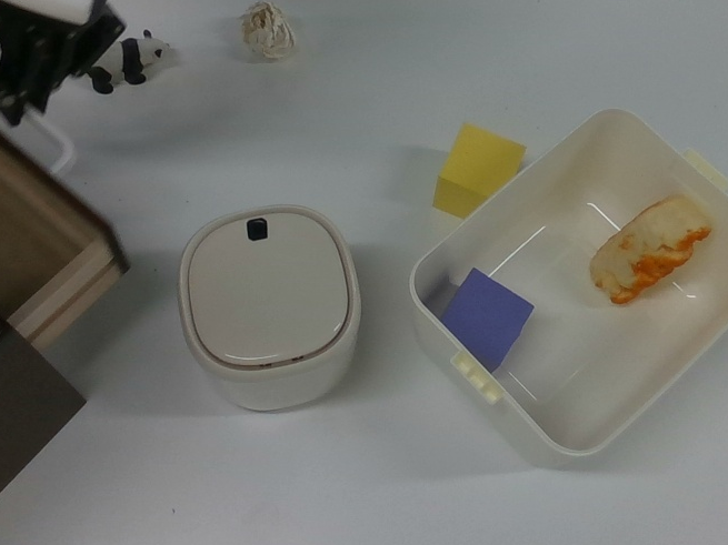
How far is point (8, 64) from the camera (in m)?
0.71
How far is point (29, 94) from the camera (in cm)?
77.0
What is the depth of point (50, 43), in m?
0.71
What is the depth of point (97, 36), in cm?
74.4
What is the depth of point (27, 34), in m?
0.68
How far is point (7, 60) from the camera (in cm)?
71.6
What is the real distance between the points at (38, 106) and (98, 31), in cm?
8.2
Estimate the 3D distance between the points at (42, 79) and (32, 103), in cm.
3.2
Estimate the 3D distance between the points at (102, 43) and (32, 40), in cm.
7.1
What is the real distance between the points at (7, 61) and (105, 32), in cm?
7.3
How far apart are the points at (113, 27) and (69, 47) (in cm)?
4.0
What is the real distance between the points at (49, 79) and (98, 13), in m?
0.09
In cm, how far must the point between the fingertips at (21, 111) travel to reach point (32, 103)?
1.1
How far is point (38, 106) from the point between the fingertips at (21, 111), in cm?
1.7
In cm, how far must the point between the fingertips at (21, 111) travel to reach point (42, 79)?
4.2
